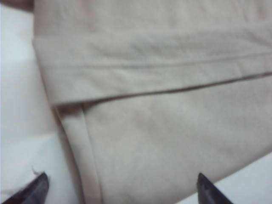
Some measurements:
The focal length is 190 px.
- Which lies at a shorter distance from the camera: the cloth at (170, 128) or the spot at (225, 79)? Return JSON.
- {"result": "cloth at (170, 128)"}
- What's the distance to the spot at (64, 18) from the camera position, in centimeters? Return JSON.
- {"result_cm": 13.4}
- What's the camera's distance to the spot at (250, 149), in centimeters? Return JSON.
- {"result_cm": 18.9}
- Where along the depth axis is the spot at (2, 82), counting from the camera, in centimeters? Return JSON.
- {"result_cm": 12.0}
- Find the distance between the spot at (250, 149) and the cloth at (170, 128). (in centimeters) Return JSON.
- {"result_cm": 9.2}
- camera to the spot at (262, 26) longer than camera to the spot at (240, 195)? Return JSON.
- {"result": true}
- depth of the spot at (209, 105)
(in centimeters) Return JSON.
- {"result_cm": 16.9}
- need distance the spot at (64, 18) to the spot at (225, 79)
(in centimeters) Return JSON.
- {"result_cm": 14.5}
